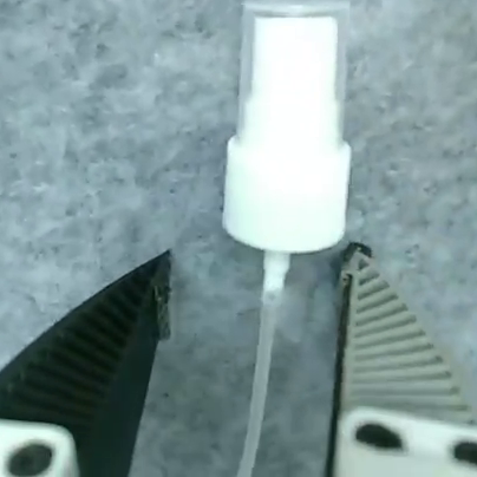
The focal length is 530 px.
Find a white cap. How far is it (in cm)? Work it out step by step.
Pixel: (287, 169)
Opposite edges: (282, 250), (299, 5)
Span in pixels = sqrt((299 - 282)^2 + (250 - 5)^2) = 246 px
Actual span ≈ 4.4 cm
Depth = focal length * actual span / span in pixels = 530 * 4.4 / 246 = 9.5 cm
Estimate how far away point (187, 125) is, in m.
0.106
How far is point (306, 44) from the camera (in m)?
0.084
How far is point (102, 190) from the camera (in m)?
0.114
